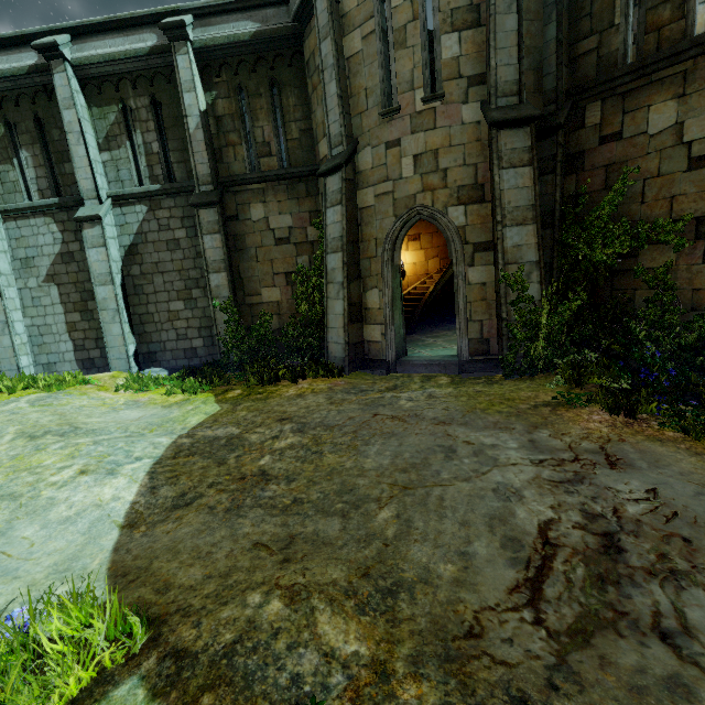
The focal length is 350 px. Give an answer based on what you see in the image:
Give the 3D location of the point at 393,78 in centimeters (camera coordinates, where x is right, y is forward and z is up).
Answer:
(95, 807, 627)

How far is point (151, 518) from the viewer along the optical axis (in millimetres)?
3934

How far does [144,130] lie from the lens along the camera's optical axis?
10.7 m

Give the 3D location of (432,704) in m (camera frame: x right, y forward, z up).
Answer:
(0.42, 1.87, -1.87)

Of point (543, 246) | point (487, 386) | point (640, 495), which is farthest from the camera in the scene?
point (543, 246)

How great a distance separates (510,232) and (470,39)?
4.21 meters

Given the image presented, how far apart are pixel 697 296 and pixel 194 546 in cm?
913

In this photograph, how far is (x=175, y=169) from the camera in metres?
10.9

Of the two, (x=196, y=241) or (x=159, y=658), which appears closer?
(x=159, y=658)

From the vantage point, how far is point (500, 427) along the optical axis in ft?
17.5

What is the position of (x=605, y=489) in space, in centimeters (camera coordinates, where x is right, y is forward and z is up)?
(266, 371, -144)

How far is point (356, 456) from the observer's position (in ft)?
16.3

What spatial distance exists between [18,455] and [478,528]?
6434 millimetres

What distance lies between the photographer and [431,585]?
2.78 metres

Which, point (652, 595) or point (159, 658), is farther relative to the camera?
point (652, 595)

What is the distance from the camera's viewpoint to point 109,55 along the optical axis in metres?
10.0

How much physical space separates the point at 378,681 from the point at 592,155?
31.6 feet

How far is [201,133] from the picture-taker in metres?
10.3

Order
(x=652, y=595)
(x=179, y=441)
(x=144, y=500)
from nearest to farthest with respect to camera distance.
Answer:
(x=652, y=595) < (x=144, y=500) < (x=179, y=441)

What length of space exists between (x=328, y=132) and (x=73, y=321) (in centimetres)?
1012

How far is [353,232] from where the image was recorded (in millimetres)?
9273

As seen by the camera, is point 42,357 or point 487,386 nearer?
point 487,386

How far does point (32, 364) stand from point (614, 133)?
1752 cm
